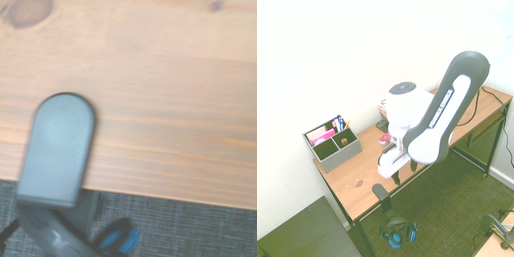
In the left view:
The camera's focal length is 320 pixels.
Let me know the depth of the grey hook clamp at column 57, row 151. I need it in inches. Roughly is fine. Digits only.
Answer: 8
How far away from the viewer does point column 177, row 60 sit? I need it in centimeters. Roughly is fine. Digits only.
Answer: 20
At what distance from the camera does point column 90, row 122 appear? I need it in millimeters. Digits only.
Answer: 196
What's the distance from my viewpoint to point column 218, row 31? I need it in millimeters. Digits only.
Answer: 202
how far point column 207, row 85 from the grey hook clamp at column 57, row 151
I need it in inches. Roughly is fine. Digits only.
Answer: 4
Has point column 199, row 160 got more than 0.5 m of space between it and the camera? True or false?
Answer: False.
